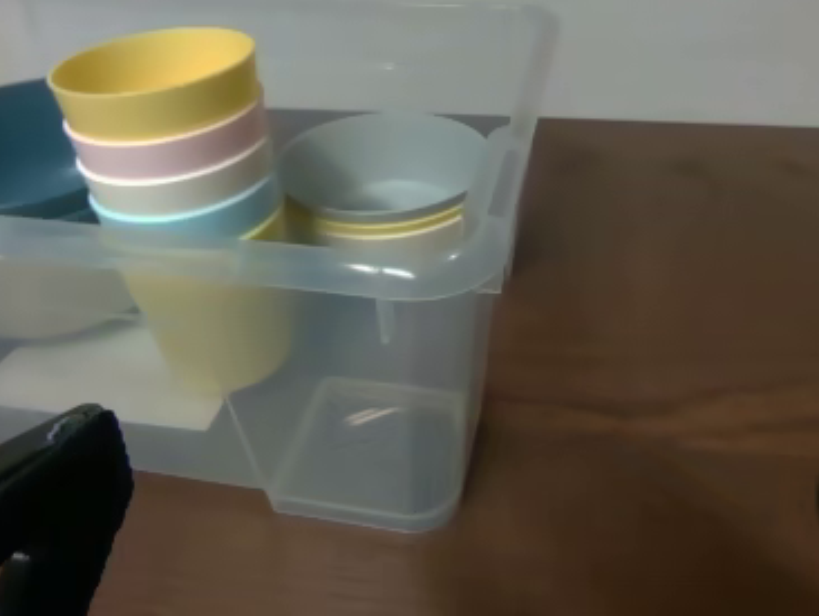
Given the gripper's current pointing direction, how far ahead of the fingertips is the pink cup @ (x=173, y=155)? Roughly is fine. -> About 7 inches
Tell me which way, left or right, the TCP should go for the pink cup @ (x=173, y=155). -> Left
